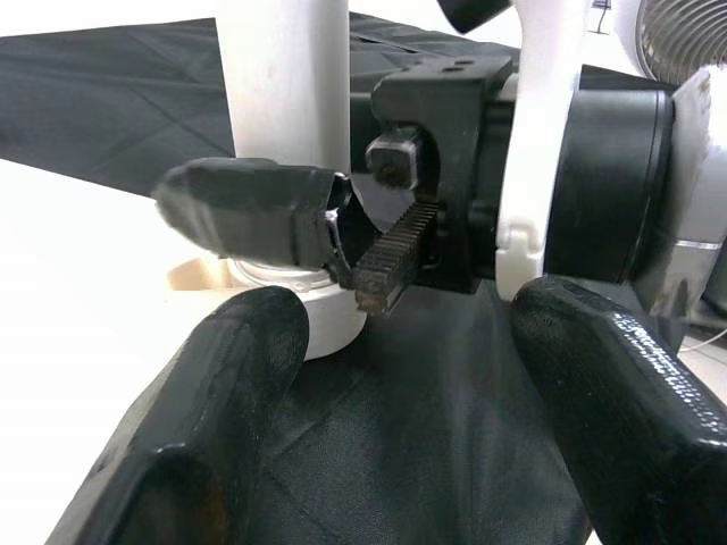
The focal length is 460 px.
Measured from the camera, pixel <612, 450> is 6.3 centimetres away.
In this photo, of pixel <85, 172> and pixel <586, 394>, the more distant one is pixel <85, 172>.
Relative to pixel <286, 58>, pixel <3, 85> is further back by 21.1 centimetres.
Measured from the camera, pixel <575, 318> is 7.7 centimetres away.
